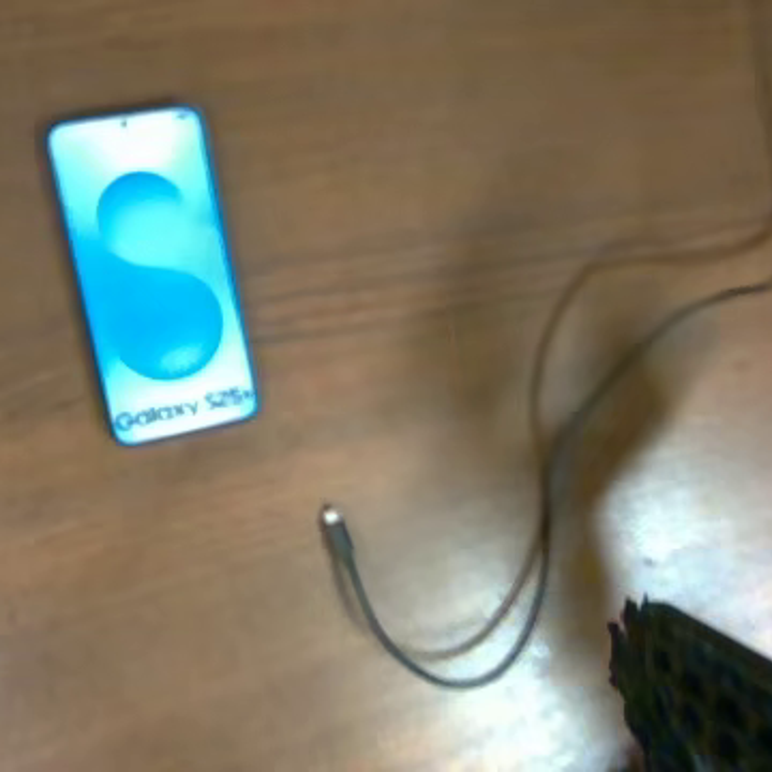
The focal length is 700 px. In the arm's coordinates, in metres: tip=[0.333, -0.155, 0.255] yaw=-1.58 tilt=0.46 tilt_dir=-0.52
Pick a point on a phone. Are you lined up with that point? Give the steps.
Phone: pixel (129, 157)
Going straight down, the gripper lands at: (184, 424)
Offset right in the picture ≈ -0.026 m
Offset up in the picture ≈ 0.130 m
Picture right, in the arm's axes = (cos(yaw), sin(yaw)) = (cos(-1.58), sin(-1.58)) = (-0.009, -1.000)
Picture up, in the arm's axes = (-sin(yaw), cos(yaw)) = (1.000, -0.009)
Move = offset right · picture right + offset up · picture up = -0.026 · (-0.009, -1.000) + 0.130 · (1.000, -0.009) = (0.130, 0.025) m
Target = tip + move = (0.333, -0.155) + (0.130, 0.025) = (0.463, -0.130) m
Length of the move = √(0.130² + 0.025²) = 0.132 m
Lined up (within 0.02 m)? 0.132 ≥ 0.02, so no
